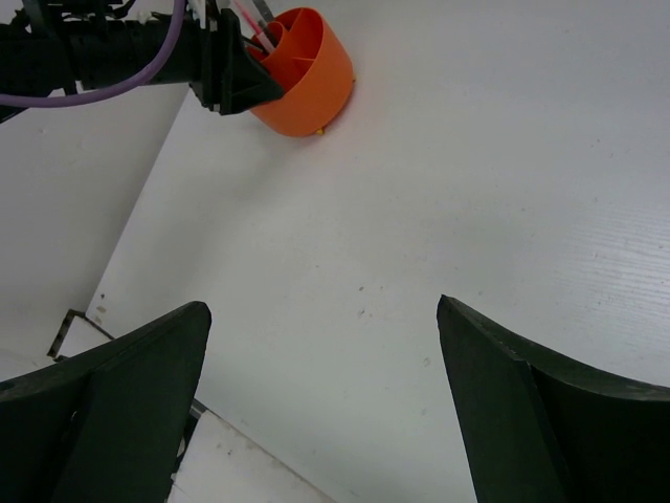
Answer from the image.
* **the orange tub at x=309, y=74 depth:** 48 cm
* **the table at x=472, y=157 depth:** 44 cm
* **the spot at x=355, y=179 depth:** 52 cm
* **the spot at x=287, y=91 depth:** 53 cm
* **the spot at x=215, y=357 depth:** 55 cm
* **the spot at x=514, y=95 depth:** 44 cm
